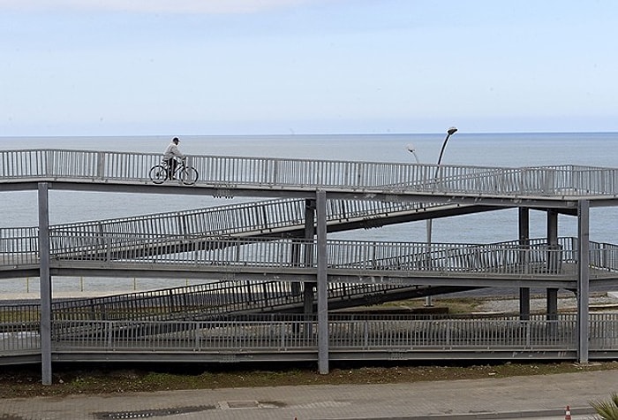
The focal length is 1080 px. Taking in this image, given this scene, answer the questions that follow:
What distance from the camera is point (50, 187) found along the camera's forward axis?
29875mm

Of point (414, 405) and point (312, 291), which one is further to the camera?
point (312, 291)

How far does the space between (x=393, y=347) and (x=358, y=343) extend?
1006mm

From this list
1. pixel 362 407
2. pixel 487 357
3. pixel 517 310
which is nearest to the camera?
pixel 362 407

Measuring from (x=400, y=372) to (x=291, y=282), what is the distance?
16.8 ft

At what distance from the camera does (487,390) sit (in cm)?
2881

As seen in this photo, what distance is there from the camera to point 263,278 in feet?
100

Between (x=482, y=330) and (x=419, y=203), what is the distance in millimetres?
4482

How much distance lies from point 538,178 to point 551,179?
0.45 metres

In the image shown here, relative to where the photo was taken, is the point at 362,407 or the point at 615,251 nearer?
the point at 362,407

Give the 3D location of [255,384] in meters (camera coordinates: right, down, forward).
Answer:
(-1.47, 4.79, 29.78)

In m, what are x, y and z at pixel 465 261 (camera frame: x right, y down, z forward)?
(4.66, 1.52, 32.19)

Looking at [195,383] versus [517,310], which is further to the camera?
[517,310]

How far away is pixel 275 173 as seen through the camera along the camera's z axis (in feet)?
100

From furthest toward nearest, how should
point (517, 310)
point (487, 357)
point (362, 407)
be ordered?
point (517, 310), point (487, 357), point (362, 407)

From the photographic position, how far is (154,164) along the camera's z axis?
106 feet

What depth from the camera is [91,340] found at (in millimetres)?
30234

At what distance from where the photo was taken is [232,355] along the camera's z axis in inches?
1207

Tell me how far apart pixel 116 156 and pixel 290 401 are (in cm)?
863

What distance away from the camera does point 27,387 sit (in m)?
29.3

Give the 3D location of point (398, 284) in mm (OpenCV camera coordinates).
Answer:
(2626, 2173, 31703)

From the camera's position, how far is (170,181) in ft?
98.7

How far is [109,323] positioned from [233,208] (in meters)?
5.67
